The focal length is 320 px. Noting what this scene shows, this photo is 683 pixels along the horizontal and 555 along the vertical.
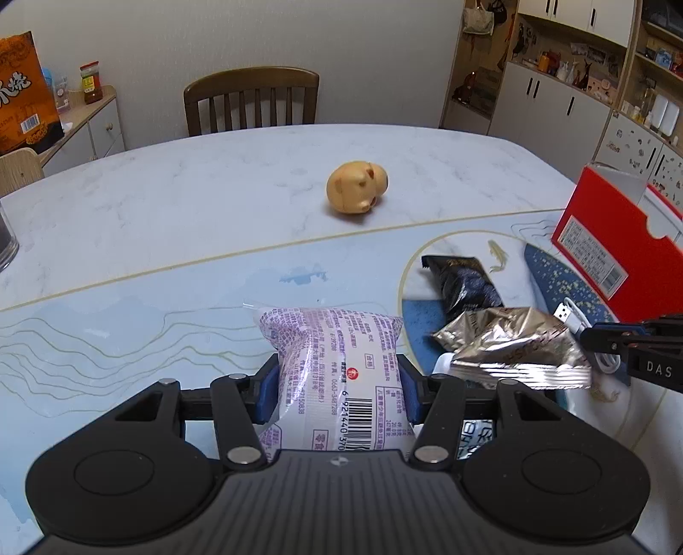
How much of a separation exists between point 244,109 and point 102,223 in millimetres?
843

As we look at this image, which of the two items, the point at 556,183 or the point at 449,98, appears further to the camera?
the point at 449,98

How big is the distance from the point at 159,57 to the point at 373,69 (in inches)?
30.31

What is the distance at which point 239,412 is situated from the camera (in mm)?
78

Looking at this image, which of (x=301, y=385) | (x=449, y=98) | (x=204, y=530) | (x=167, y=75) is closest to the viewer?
(x=204, y=530)

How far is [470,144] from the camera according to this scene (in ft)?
1.76

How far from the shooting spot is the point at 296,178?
1.169ft

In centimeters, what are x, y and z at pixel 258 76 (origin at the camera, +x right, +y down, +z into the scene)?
(-25.4, -66.5, 84.5)

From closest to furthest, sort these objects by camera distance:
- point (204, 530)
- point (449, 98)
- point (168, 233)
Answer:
point (204, 530) → point (168, 233) → point (449, 98)

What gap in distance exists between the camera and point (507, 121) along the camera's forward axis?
2.08m

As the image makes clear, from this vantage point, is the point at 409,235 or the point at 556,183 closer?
the point at 409,235

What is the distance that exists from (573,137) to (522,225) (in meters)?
2.07

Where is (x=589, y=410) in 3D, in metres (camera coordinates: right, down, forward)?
(0.193, 0.097, 0.175)

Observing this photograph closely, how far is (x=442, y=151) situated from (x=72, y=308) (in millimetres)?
536

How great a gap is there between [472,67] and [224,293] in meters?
3.25

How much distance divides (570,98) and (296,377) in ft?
8.13

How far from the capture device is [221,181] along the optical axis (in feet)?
1.12

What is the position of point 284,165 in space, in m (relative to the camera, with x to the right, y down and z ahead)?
(-0.067, -0.148, 0.378)

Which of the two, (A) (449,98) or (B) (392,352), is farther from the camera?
(A) (449,98)

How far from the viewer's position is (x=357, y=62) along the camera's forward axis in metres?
0.97

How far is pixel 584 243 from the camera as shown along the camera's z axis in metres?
0.28

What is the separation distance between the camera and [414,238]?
29.7cm

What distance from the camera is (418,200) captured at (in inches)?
13.70
